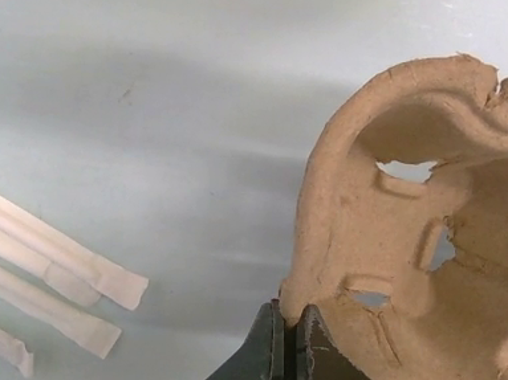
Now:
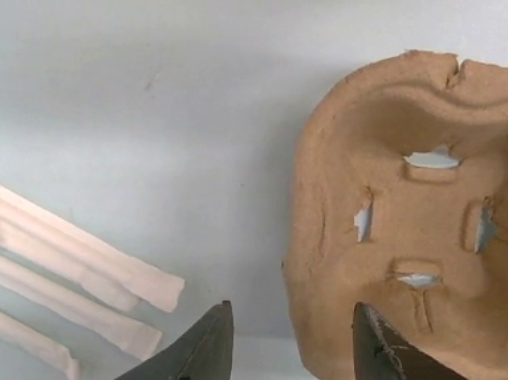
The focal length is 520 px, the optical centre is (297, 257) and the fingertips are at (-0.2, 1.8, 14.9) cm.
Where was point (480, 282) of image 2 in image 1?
[424, 302]
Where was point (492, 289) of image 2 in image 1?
[436, 310]
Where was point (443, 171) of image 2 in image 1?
[416, 185]
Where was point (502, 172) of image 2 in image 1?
[464, 192]
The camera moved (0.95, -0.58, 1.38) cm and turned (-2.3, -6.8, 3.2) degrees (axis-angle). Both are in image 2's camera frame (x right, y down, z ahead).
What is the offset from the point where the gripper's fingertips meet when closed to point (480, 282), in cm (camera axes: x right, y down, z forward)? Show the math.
In image 1: (424, 302)
Lens distortion: small
Without the rotation = (424, 302) rotated by (2.3, 6.8, -3.2) degrees = (493, 273)
Parallax in x = 493 - 480 = 13 px
Pixels from centre = 493 - 297 = 196 px
Depth = (focal length * move right - pixels from centre * move ahead) / parallax = (520 * 0.95 - 196 * 1.38) / 13 = (494 - 270.48) / 13 = 223.52 / 13 = 17.2 cm
Right of the camera = (x - centre x) * depth / focal length = (480 - 297) * 17.2 / 520 = 6.1 cm
Down from the camera = (y - centre y) * depth / focal length = (282 - 257) * 17.2 / 520 = 0.8 cm
Offset = (right, down, depth) - fingertips = (6.1, 0.8, 17.2) - (-0.2, 1.8, 14.9) = (6.3, -1.0, 2.3) cm
Is that point where the fingertips would close? no
